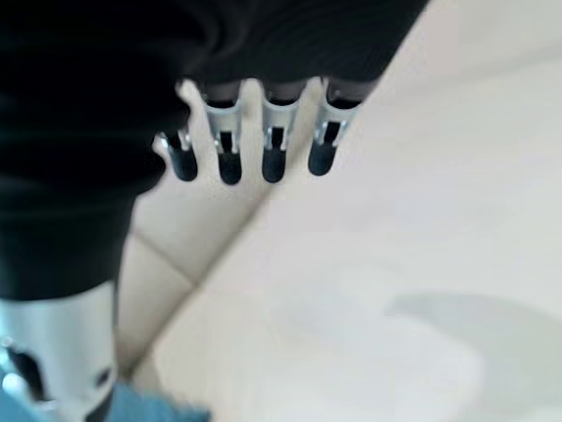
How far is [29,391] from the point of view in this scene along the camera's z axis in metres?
0.079

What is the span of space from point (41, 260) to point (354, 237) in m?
0.398

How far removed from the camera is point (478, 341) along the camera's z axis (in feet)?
0.818

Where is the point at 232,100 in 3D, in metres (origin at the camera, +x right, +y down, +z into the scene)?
(-0.022, -0.050, 0.144)

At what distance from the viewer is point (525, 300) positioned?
9.66 inches

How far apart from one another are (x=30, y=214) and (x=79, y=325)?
0.128ft

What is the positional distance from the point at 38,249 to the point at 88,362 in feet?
0.139

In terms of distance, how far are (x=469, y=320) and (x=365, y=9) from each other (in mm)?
273

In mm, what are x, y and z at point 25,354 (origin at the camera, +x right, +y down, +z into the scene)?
(-65, 37, 72)

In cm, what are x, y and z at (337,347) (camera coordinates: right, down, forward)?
(6.2, 15.1, 33.9)

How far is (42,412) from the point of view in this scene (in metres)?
0.085

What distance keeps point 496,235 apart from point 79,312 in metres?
0.326

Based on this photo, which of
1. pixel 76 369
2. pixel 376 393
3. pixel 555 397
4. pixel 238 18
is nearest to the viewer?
pixel 238 18

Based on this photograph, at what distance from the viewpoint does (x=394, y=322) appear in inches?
12.17

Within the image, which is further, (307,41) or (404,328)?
(404,328)

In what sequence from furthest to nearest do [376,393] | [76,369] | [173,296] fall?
[173,296] → [376,393] → [76,369]

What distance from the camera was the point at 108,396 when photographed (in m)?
0.098

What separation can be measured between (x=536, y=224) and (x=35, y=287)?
338 mm

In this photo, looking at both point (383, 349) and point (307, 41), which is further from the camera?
point (383, 349)

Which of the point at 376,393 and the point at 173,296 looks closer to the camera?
the point at 376,393

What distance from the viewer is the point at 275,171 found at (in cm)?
19.2

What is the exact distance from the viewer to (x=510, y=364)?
0.743 ft

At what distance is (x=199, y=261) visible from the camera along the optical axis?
30.24 inches
